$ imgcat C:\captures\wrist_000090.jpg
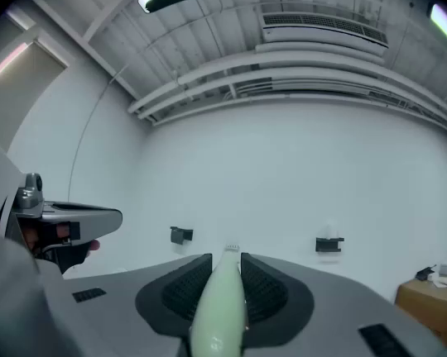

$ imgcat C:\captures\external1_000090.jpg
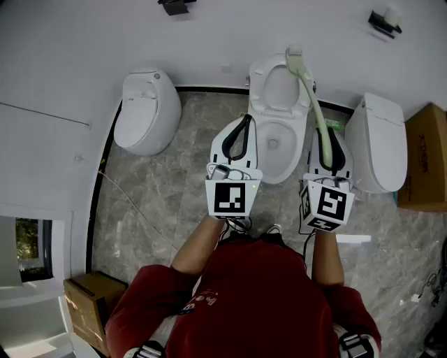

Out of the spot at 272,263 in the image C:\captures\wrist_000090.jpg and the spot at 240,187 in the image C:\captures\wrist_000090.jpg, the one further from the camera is the spot at 240,187 in the image C:\captures\wrist_000090.jpg.
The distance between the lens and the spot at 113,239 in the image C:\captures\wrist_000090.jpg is 49.6 inches.
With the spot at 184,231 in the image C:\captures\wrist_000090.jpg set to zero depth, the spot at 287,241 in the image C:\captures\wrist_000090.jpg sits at -7.1 inches.
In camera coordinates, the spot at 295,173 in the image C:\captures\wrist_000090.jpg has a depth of 35.1 inches.
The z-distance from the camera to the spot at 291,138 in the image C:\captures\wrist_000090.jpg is 40.0 inches.
